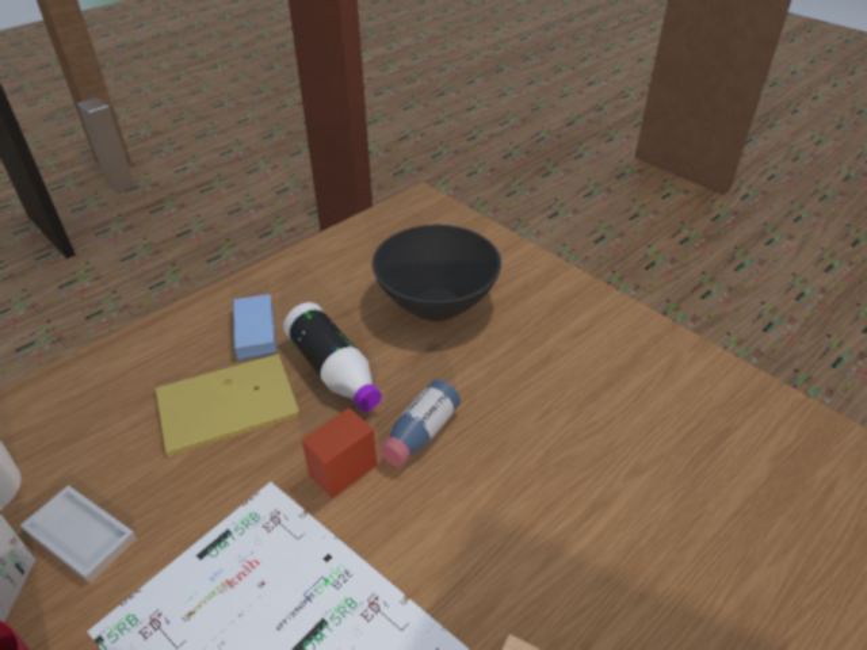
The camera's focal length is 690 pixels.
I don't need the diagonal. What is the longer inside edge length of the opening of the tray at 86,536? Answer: 91 mm
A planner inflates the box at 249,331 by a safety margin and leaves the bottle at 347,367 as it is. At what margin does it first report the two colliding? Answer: 14 mm
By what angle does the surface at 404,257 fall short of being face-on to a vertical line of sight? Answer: 57 deg
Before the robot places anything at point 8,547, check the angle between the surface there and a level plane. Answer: 90 deg
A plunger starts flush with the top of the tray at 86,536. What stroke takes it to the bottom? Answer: 8 mm
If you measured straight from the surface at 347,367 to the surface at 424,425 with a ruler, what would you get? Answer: 117 mm
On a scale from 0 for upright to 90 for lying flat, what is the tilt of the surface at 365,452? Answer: 0 deg
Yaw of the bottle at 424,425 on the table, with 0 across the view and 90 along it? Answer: 56 deg
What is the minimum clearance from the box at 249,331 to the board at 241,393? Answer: 8 mm
